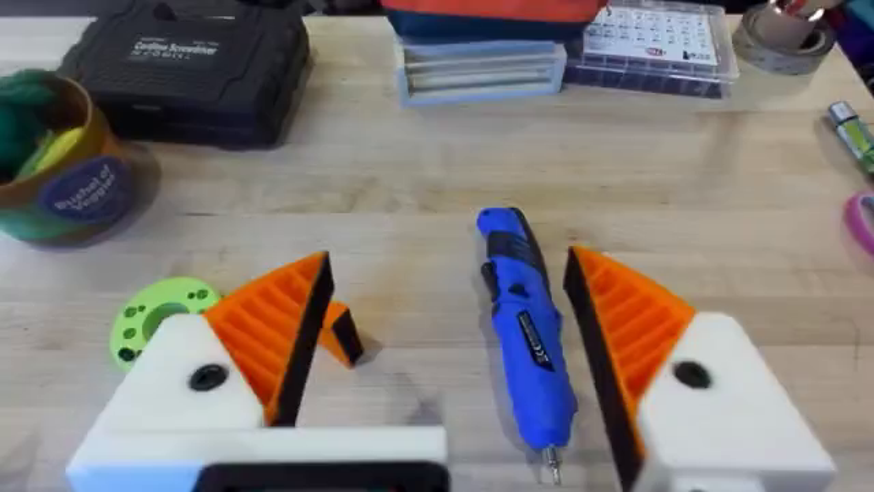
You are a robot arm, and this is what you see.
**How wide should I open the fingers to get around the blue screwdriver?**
About 1.8 inches across.

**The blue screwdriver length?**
Around 8.3 inches, longest side.

